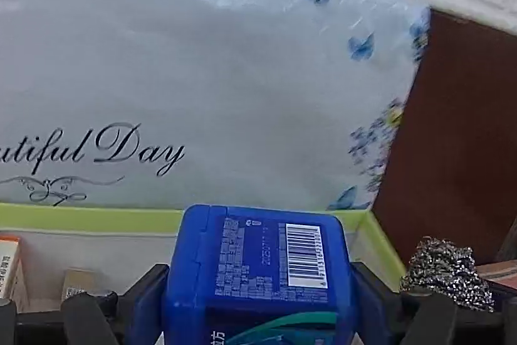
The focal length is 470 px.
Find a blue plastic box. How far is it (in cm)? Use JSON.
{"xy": [259, 298], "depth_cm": 12.0}
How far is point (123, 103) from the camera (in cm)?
25.7
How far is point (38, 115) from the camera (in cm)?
24.4
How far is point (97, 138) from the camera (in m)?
0.262
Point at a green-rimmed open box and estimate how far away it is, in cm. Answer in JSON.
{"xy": [78, 216], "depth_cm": 27.4}
